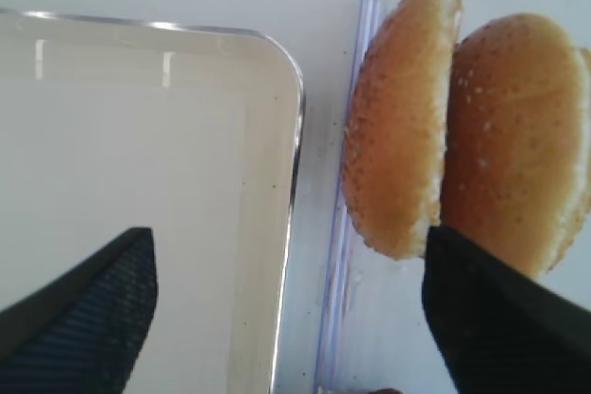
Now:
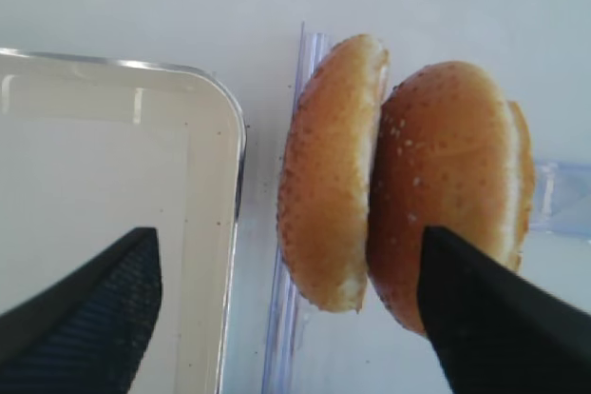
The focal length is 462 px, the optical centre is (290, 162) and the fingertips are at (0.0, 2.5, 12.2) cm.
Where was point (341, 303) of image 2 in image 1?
[411, 245]
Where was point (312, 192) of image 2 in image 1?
[387, 134]
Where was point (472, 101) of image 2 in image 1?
[545, 46]
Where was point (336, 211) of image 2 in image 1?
[413, 151]
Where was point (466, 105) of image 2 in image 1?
[538, 50]
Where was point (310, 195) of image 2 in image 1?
[385, 137]
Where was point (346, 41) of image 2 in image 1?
out of view
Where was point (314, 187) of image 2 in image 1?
[390, 128]
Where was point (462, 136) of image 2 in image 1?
[535, 80]
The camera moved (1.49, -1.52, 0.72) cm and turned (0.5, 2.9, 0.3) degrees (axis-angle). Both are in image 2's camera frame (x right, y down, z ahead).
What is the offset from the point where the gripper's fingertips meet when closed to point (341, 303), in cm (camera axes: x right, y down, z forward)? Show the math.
In image 1: (411, 245)
Lens distortion: small
Corrected for the turn = (411, 245) rotated by (-0.5, -2.9, -0.3) degrees = (387, 248)
Shift in y = 248 - 303 = -55 px
Pixels from centre = 248 - 162 = 86 px
Depth = (focal length × move down - pixels from centre × move ahead) / shift = (462 × (-1.52) - 86 × 0.72) / (-55) = (-702.24 - 61.92) / (-55) = -764.16 / (-55) = 13.9 cm
Right of the camera = (x - centre x) × depth / focal length = (341 - 290) × 13.9 / 462 = 1.5 cm
Down from the camera = (y - centre y) × depth / focal length = (303 - 162) × 13.9 / 462 = 4.2 cm
From the fingertips = (right, down, depth) - fingertips = (1.5, 4.2, 13.9) - (0.0, 2.5, 12.2) = (1.5, 1.7, 1.7) cm
Between the fingers? no
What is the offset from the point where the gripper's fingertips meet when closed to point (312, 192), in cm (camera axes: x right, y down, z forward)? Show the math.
In image 1: (387, 134)
Lens distortion: small
Corrected for the turn = (387, 134) rotated by (-0.5, -2.9, -0.3) degrees = (363, 138)
Shift in y = 138 - 192 = -54 px
Pixels from centre = 138 - 162 = -24 px
Depth = (focal length × move down - pixels from centre × move ahead) / shift = (462 × (-1.52) - (-24) × 0.72) / (-54) = (-702.24 - (-17.28)) / (-54) = -684.96 / (-54) = 12.7 cm
Right of the camera = (x - centre x) × depth / focal length = (312 - 290) × 12.7 / 462 = 0.6 cm
Down from the camera = (y - centre y) × depth / focal length = (192 - 162) × 12.7 / 462 = 0.8 cm
From the fingertips = (right, down, depth) - fingertips = (0.6, 0.8, 12.7) - (0.0, 2.5, 12.2) = (0.6, -1.7, 0.5) cm
Between the fingers? maybe
